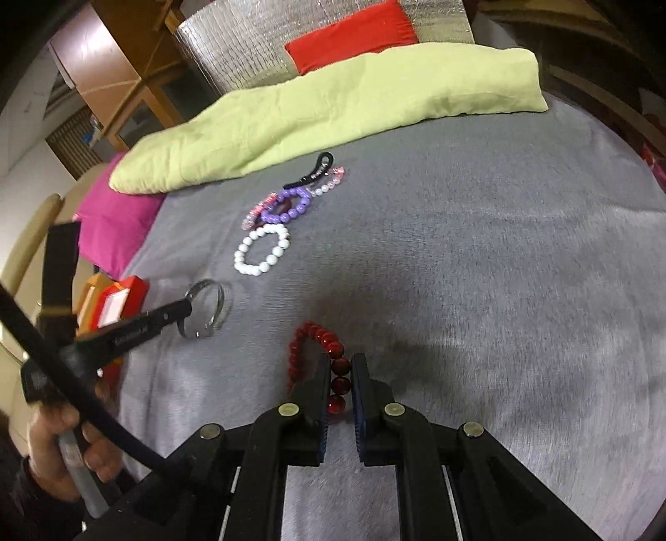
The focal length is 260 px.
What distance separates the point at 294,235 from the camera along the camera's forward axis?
0.785 feet

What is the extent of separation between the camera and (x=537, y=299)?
12.5 cm

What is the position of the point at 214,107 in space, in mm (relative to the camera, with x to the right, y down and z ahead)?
(-343, -521, 514)

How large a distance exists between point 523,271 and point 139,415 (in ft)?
1.28

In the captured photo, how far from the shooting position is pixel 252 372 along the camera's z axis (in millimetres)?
176

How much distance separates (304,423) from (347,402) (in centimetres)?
7.2

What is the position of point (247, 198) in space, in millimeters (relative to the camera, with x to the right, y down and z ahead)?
(-128, -136, 333)

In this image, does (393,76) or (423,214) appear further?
(393,76)

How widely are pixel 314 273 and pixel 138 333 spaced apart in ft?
0.46

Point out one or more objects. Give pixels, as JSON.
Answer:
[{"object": "red bead bracelet", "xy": [316, 337]}]

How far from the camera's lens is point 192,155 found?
36.1 centimetres

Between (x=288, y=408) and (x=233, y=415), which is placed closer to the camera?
(x=288, y=408)

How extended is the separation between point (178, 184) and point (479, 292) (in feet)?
1.76

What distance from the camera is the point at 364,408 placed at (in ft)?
0.26

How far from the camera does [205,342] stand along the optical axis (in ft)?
0.70

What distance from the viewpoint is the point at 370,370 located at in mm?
145

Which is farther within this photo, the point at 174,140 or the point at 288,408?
the point at 174,140

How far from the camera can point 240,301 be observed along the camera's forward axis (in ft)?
0.73
